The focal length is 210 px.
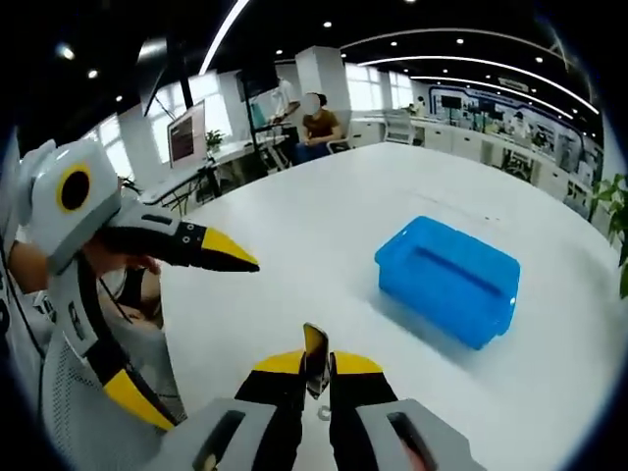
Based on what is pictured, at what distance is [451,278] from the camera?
23.6cm

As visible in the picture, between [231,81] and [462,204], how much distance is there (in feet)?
15.844

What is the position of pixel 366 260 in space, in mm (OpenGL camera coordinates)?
(73, -17, -296)

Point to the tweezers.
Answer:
(314,351)

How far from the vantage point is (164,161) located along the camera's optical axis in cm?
298.6

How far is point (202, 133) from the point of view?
552 mm

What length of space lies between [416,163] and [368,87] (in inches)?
192.78

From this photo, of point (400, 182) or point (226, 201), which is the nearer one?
point (400, 182)

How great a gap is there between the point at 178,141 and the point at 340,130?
1.644m

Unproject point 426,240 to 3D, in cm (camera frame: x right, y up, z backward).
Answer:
(16.2, 1.2, -27.5)

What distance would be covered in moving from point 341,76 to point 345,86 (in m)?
0.265

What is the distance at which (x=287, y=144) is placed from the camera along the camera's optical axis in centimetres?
206.3

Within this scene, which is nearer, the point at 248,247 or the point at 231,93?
the point at 248,247

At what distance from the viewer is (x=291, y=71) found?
337.5 cm

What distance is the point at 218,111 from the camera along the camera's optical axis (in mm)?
3260

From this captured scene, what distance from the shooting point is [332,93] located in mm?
3236

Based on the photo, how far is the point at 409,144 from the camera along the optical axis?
2.272m

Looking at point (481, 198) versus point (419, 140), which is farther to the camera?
point (419, 140)
